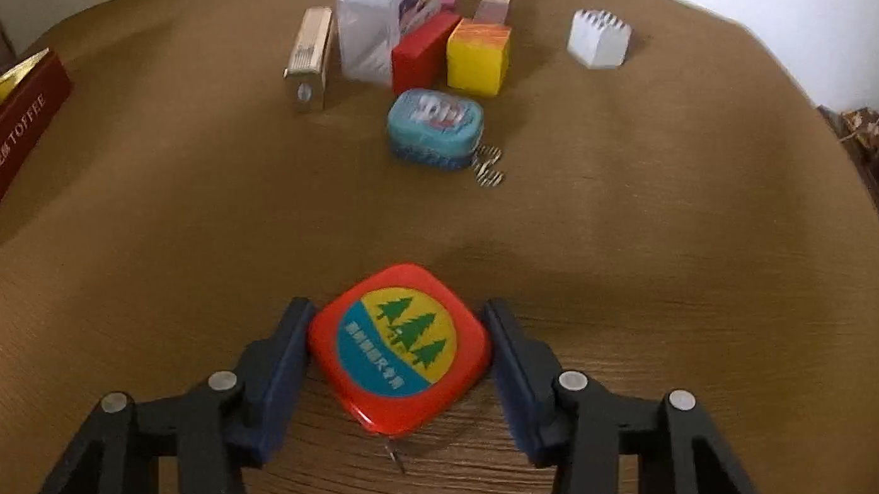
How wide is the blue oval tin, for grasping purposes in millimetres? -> around 42 millimetres
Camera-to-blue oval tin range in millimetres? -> around 166 millimetres
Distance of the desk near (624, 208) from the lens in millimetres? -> around 156 millimetres
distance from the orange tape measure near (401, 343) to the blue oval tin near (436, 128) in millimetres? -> around 98 millimetres
